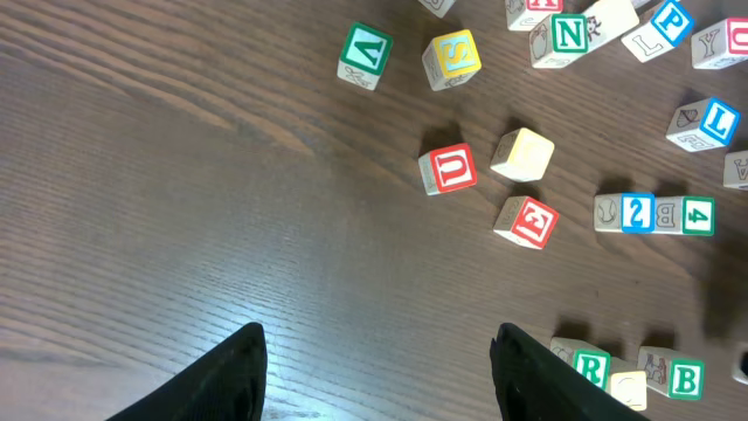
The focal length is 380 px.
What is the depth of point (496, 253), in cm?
30.2
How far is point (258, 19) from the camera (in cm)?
27.8
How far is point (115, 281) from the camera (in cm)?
26.1
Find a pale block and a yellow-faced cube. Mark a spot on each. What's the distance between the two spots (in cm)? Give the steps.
Pale block: pixel (673, 370), depth ≈ 29.0 cm
Yellow-faced cube: pixel (523, 153), depth ≈ 27.4 cm
Difference in the image plane ≈ 20.6 cm
Depth difference = 29.0 - 27.4 = 1.6 cm
Total distance = √(difference in the image plane² + depth difference²) = √(20.6² + 1.6²) = 20.7 cm
